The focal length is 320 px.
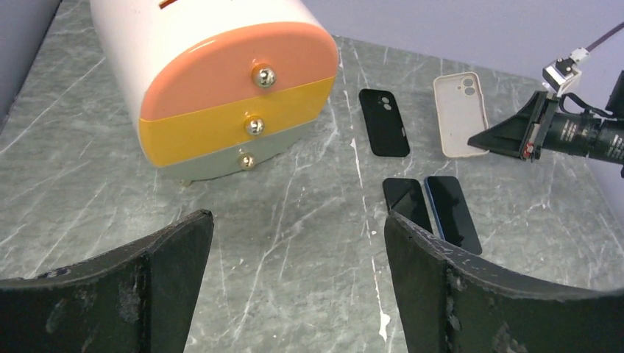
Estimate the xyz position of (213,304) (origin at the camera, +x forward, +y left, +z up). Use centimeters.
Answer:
(38.5, 11.9, -15.4)

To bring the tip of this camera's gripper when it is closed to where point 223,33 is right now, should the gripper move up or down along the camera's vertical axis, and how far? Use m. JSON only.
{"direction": "up", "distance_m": 0.133}

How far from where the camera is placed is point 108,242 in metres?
0.38

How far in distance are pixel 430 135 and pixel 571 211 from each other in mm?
339

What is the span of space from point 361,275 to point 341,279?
0.03 metres

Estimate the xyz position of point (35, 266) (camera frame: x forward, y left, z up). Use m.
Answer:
(0.352, 0.309, -0.099)

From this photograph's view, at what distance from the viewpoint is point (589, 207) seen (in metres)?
0.67

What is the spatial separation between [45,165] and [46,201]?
5.1cm

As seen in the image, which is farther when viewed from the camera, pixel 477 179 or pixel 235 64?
pixel 477 179

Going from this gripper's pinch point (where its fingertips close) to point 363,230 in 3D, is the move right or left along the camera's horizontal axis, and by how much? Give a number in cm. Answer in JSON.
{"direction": "right", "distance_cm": 8.6}

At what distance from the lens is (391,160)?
0.57 m

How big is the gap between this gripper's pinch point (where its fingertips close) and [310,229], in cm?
32.2

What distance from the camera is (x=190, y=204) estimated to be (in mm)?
435

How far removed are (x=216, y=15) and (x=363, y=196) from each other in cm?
34.8

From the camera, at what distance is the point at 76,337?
6.4 cm

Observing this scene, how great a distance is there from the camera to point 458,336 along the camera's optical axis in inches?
2.93

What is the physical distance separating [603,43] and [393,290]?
0.84m

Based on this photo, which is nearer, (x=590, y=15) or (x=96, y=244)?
(x=96, y=244)

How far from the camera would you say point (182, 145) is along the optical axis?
33.3cm

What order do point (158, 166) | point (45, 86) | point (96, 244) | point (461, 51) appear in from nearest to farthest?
point (158, 166), point (96, 244), point (45, 86), point (461, 51)

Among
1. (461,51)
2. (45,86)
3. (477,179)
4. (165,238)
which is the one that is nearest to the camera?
(165,238)

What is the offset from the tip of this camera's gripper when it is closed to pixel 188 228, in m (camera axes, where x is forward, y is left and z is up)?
(-0.030, 0.040, -0.001)

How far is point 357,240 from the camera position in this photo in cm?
48.1

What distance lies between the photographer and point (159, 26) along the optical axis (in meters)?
0.26

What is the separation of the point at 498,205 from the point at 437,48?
0.40m

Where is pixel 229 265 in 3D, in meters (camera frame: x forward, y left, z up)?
(0.411, 0.106, -0.113)

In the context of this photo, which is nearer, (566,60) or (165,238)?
(165,238)
